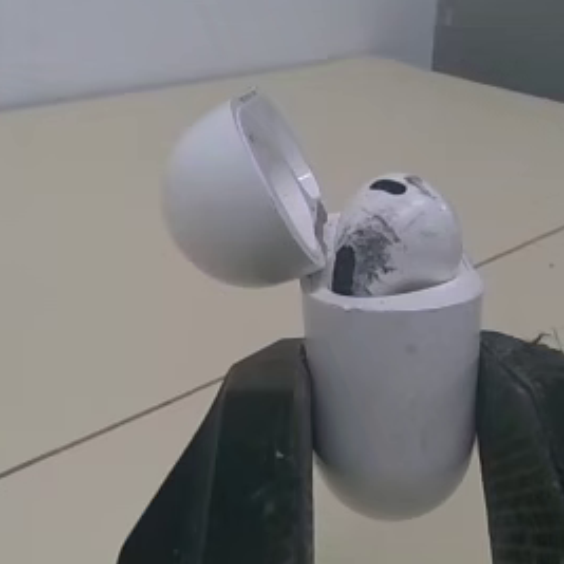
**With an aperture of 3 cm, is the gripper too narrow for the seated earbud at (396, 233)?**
No

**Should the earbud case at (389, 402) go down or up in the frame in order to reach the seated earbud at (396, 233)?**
Up

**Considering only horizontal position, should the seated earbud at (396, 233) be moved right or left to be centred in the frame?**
Left

